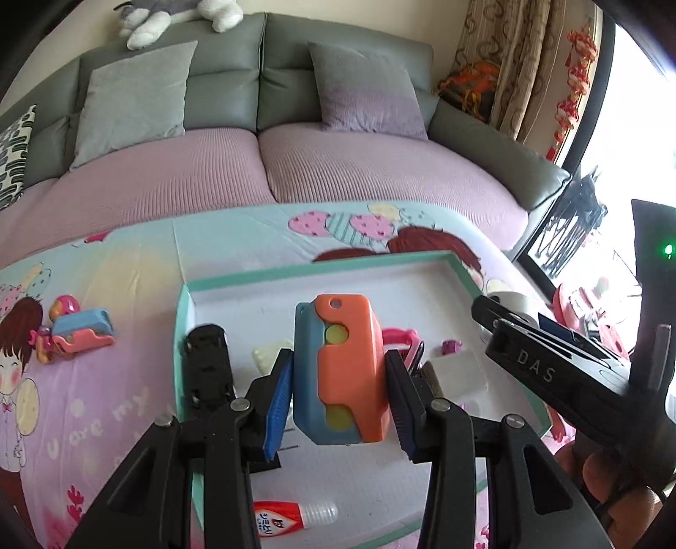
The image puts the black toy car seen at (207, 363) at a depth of 6.5 inches.
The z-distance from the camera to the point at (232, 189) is 15.7 inches.
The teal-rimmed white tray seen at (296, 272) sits 9.4 inches from the camera.
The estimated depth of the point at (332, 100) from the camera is 25.1 inches.
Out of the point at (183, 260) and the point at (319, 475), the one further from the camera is the point at (183, 260).
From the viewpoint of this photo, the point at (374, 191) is 18.3 inches away.
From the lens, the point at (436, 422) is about 2.8 inches away.
